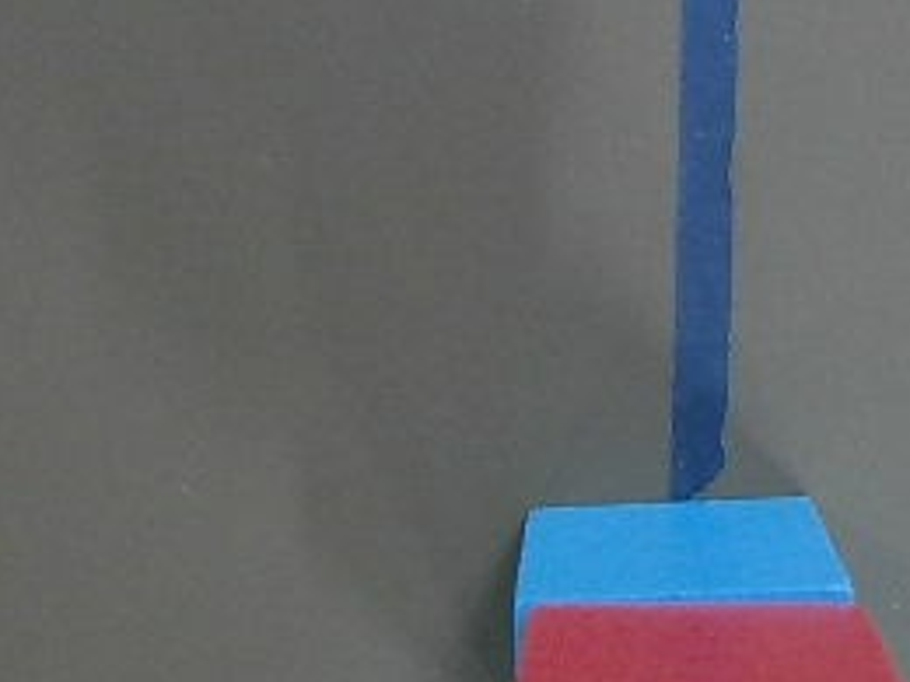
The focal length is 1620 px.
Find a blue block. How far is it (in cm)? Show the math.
Position in the image: (694, 547)
Edges: (520, 574), (830, 541)
Apparent size = sqrt((830 - 520)**2 + (574 - 541)**2) = 312 px
Actual size ~ 5.0 cm
Depth = focal length * actual size / apparent size = 1620 * 5.0 / 312 = 26.0 cm
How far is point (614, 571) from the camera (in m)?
0.250
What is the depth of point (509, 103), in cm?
28.0
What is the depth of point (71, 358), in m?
0.279
